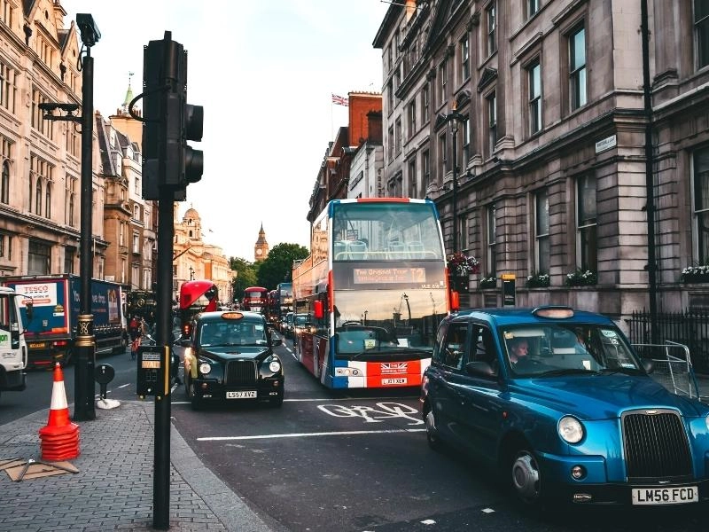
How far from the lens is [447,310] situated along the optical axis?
13953mm

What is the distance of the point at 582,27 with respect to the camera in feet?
69.9

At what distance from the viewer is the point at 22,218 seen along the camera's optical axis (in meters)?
36.4

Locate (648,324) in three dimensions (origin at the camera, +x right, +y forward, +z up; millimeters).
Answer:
(7879, 17562, -1557)

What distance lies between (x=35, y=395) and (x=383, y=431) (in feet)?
30.7

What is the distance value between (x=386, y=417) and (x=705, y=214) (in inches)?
416

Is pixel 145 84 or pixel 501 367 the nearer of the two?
pixel 145 84

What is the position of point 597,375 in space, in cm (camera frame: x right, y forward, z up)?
(232, 623, -104)

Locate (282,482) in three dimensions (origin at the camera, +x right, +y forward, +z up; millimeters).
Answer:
(-774, 7016, -2321)

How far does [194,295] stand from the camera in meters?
47.3

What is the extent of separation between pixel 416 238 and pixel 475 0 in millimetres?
19904

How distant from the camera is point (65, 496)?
6.04 meters

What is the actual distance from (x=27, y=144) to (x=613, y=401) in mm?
39463

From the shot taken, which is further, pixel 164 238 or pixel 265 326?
pixel 265 326

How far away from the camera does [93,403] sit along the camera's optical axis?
10.5 m

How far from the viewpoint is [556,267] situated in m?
22.4

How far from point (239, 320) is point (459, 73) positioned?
2334 centimetres

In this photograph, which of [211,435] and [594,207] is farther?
[594,207]

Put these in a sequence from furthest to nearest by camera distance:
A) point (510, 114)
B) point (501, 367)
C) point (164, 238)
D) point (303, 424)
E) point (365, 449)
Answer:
point (510, 114) > point (303, 424) > point (365, 449) > point (501, 367) > point (164, 238)

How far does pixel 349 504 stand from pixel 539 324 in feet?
8.64

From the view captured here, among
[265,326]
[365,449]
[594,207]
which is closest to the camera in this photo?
[365,449]

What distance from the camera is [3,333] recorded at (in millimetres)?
12688

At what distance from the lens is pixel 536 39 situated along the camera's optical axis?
23828mm
